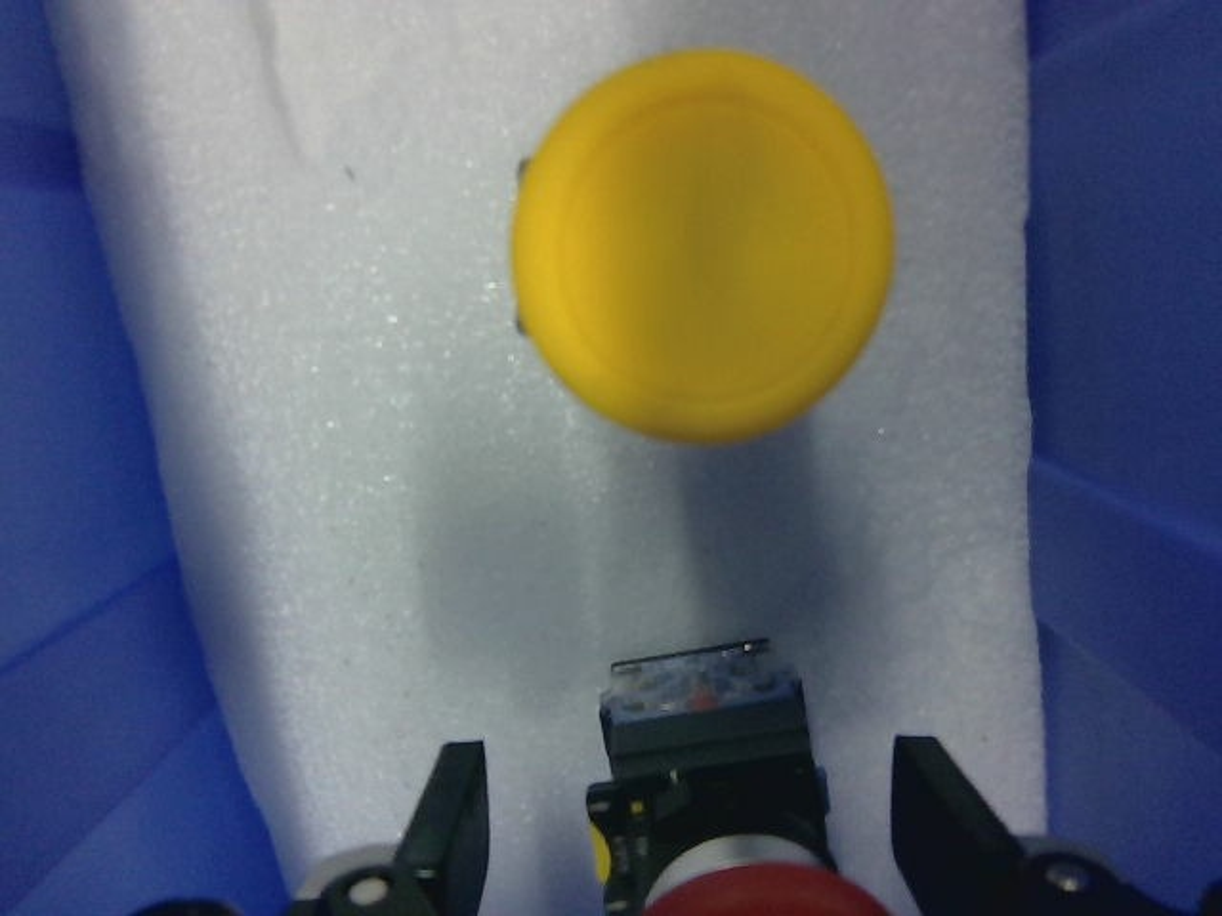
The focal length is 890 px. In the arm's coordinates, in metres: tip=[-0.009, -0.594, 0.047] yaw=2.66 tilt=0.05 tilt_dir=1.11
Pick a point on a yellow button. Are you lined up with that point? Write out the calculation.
Yellow button: pixel (701, 220)
Spot straight below the gripper: (684, 778)
Gap right in the image: about -0.002 m
Gap up in the image: about 0.092 m
Image right, in the arm's axes = (cos(yaw), sin(yaw)) = (cos(2.66), sin(2.66)) = (-0.886, 0.463)
Image up, in the arm's axes = (-sin(yaw), cos(yaw)) = (-0.463, -0.886)
Move = gap right * image right + gap up * image up = -0.002 * (-0.886, 0.463) + 0.092 * (-0.463, -0.886) = (-0.041, -0.082) m
Target = tip + move = (-0.009, -0.594) + (-0.041, -0.082) = (-0.050, -0.676) m
Length of the move = sqrt((-0.041)^2 + (-0.082)^2) = 0.092 m
Lined up (within 0.02 m)? 0.092 >= 0.02, so no
